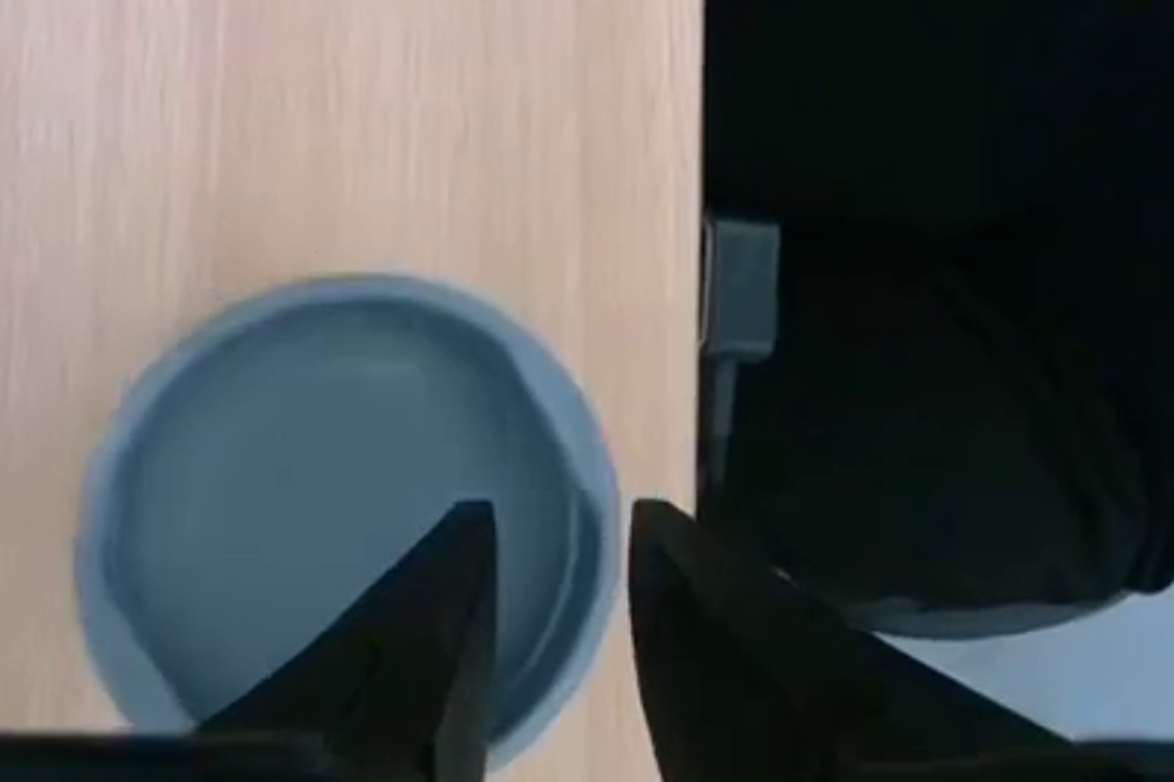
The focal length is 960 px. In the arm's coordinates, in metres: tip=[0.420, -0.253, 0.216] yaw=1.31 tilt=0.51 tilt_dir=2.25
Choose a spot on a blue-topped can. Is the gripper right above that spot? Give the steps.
Blue-topped can: pixel (314, 482)
Going straight down, the gripper lands at: (508, 522)
Gap right in the picture ≈ -0.023 m
Gap up in the picture ≈ 0.005 m
Picture right, in the arm's axes = (cos(yaw), sin(yaw)) = (cos(1.31), sin(1.31)) = (0.258, 0.966)
Picture up, in the arm's axes = (-sin(yaw), cos(yaw)) = (-0.966, 0.258)
Move = gap right · picture right + gap up · picture up = -0.023 · (0.258, 0.966) + 0.005 · (-0.966, 0.258) = (-0.011, -0.021) m
Target = tip + move = (0.420, -0.253) + (-0.011, -0.021) = (0.409, -0.274) m
Length of the move = √((-0.011)² + (-0.021)²) = 0.024 m
Lined up (within 0.02 m)? 0.024 ≥ 0.02, so no
